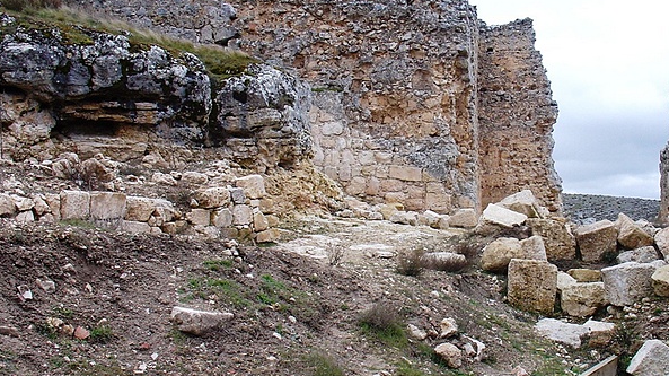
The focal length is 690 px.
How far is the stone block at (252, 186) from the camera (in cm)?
862.5
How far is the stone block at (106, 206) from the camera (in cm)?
668.0
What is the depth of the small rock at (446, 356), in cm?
602.3
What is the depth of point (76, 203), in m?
6.496
